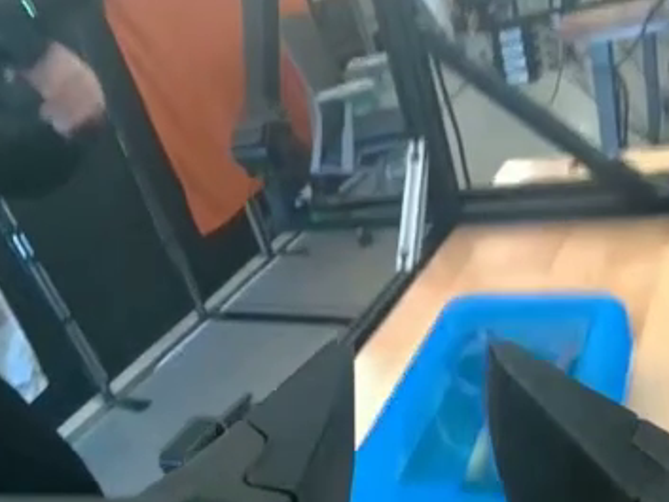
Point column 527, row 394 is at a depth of 3 inches.
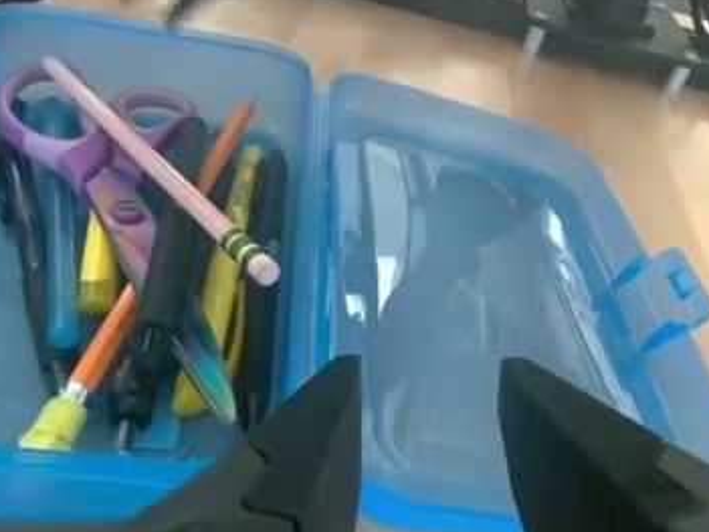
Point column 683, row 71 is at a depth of 19 inches.
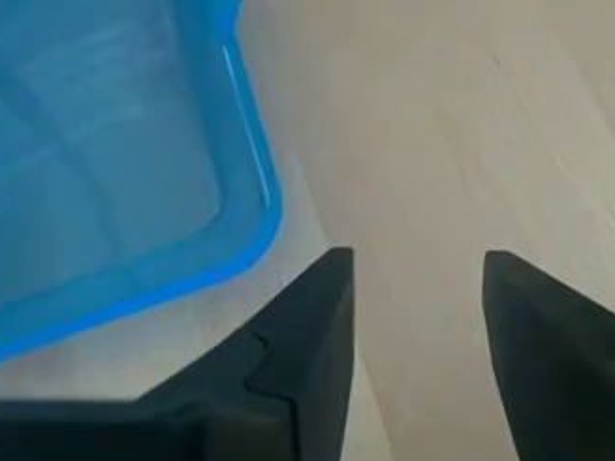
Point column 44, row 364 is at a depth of 8 inches.
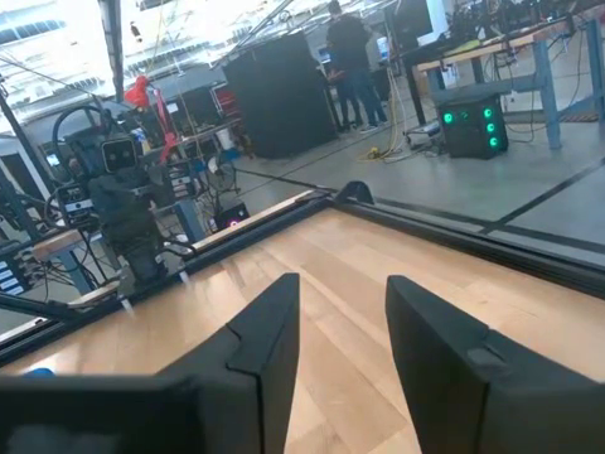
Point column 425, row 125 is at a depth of 173 inches.
